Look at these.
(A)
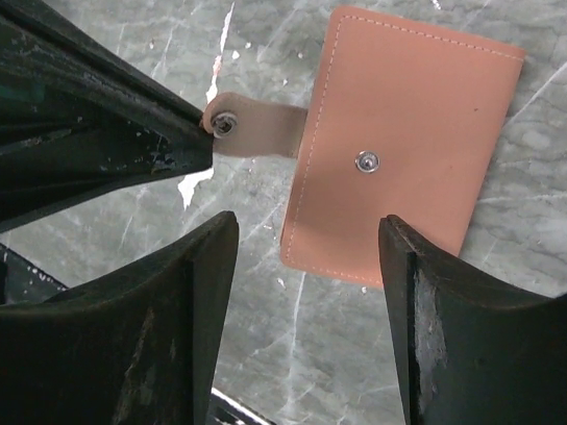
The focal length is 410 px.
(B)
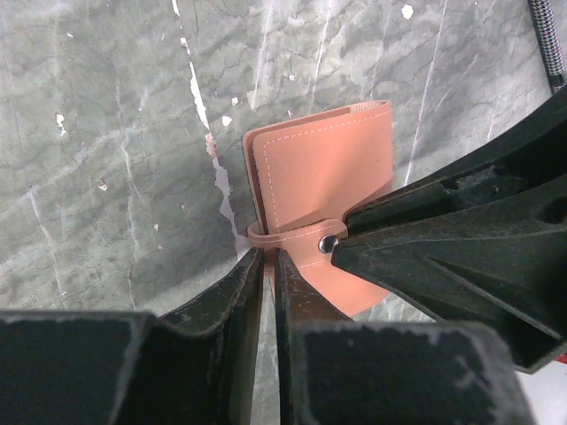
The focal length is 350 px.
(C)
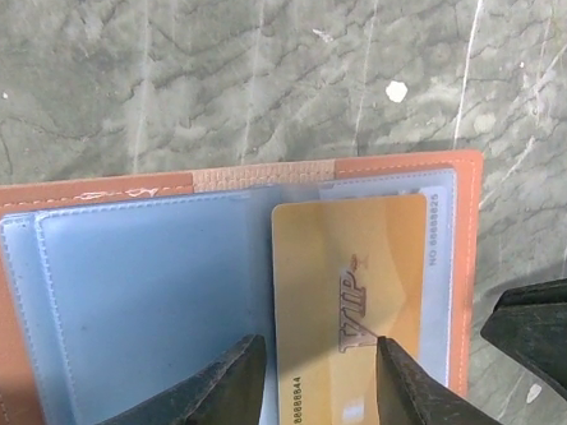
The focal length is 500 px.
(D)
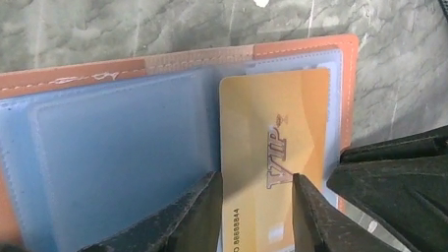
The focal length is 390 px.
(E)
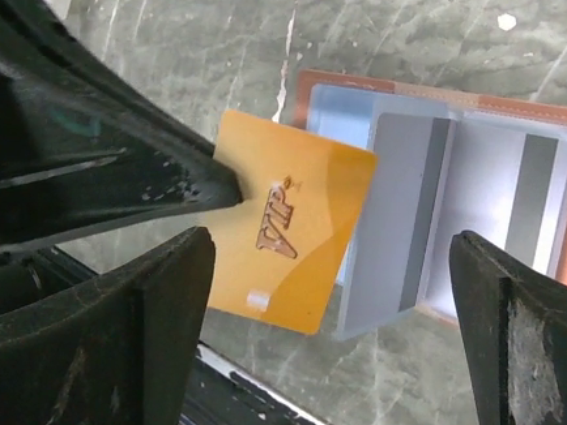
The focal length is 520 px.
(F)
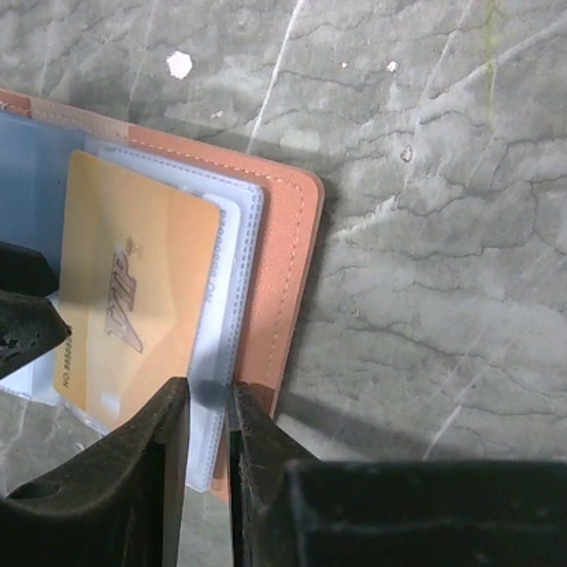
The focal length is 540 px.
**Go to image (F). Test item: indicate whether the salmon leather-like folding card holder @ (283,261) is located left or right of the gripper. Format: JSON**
{"result": "right"}

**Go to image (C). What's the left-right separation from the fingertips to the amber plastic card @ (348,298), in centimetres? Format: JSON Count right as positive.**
{"right_cm": 0.1}

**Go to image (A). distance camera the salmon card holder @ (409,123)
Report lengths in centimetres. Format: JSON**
{"result_cm": 15.1}

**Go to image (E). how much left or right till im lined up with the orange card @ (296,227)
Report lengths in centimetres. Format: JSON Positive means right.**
{"right_cm": -1.7}

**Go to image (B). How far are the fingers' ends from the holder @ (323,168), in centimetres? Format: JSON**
{"result_cm": 4.2}

